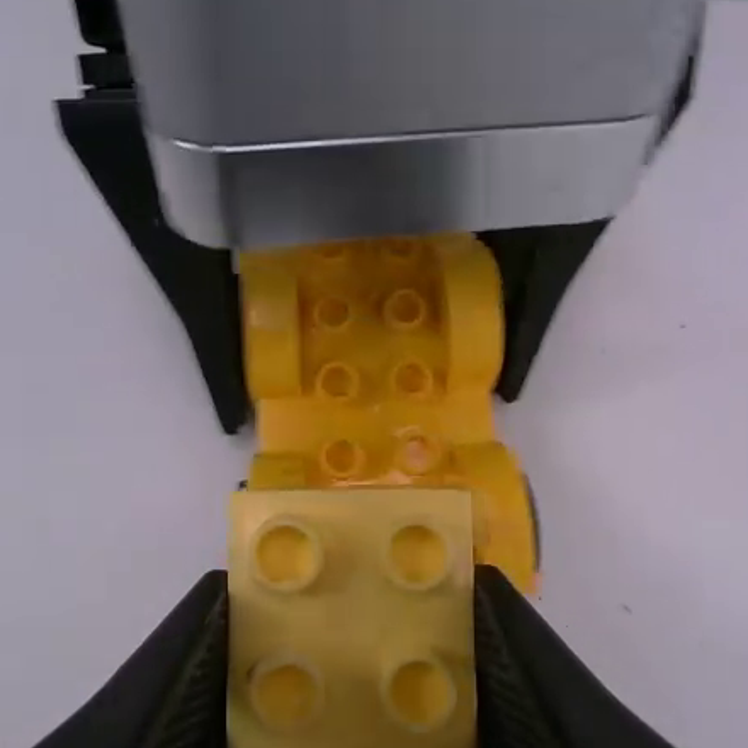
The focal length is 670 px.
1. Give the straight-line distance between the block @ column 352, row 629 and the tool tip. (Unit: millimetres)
7 millimeters
